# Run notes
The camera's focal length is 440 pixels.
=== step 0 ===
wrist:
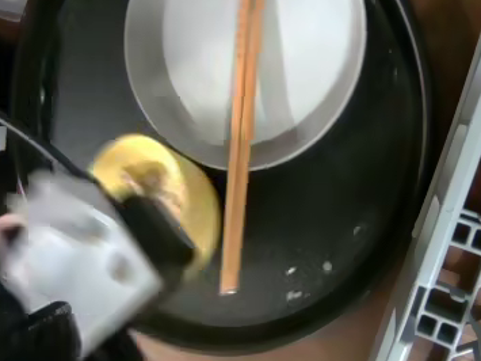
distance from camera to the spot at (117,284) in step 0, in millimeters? About 181 millimetres.
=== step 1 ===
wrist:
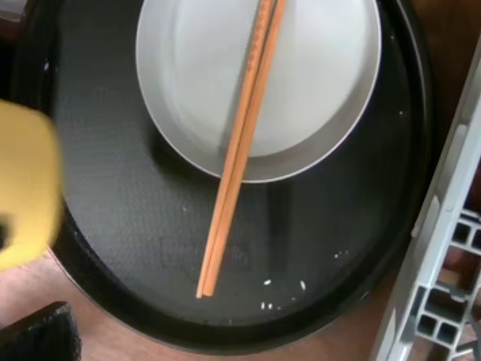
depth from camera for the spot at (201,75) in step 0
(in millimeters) About 346 millimetres.
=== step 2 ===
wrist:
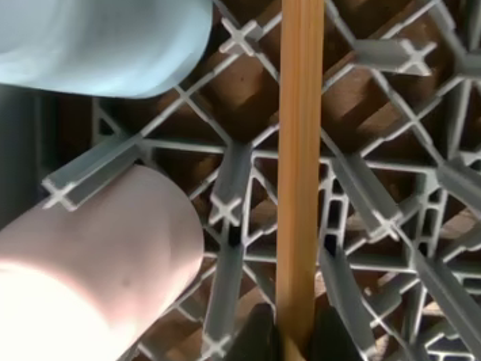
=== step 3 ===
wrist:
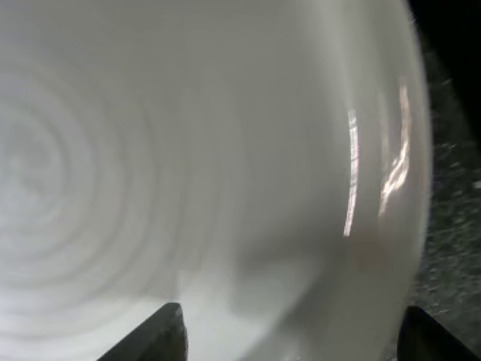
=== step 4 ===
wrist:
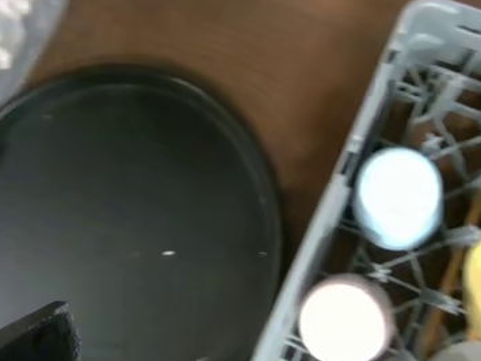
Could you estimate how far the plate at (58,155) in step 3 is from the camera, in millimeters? About 111 millimetres.
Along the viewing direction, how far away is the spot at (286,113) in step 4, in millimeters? About 448 millimetres.
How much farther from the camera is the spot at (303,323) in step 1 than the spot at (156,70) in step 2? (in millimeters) 157 millimetres.
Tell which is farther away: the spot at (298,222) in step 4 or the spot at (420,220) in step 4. The spot at (298,222) in step 4.
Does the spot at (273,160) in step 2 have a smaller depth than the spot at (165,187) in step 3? No.
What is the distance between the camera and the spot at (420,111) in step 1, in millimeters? About 271 millimetres.
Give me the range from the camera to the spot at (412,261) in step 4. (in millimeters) About 374 millimetres.
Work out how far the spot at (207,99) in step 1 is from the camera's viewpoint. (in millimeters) About 346 millimetres.
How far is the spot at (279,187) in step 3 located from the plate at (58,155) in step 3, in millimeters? About 54 millimetres.
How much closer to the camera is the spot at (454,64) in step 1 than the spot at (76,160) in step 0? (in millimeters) 144 millimetres.
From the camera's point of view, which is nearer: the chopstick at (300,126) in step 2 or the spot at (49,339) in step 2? The chopstick at (300,126) in step 2.
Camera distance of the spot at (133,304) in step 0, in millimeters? About 181 millimetres.
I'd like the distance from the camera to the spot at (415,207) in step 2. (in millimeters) About 215 millimetres.
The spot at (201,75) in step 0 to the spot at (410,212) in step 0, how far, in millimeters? About 187 millimetres.
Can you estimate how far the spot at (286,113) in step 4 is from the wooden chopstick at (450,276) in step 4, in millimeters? About 218 millimetres.
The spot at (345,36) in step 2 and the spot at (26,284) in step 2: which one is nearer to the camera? The spot at (26,284) in step 2.
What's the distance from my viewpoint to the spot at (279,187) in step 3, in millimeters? About 103 millimetres.
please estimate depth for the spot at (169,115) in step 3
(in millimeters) About 104 millimetres.
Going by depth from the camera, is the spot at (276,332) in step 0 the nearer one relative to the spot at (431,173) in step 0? No.
